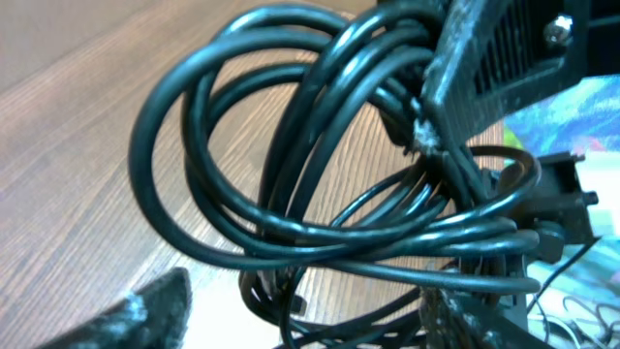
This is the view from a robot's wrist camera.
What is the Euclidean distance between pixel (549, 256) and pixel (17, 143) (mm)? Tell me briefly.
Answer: 664 mm
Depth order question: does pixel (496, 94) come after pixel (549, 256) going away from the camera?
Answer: No
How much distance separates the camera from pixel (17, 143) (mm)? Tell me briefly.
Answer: Estimated at 445 mm.
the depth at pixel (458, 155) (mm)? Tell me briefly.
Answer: 83 mm from the camera.
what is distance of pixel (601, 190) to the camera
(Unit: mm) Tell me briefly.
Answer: 263 mm from the camera.
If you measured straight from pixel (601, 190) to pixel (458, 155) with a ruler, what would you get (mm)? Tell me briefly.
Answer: About 274 mm, straight-line.
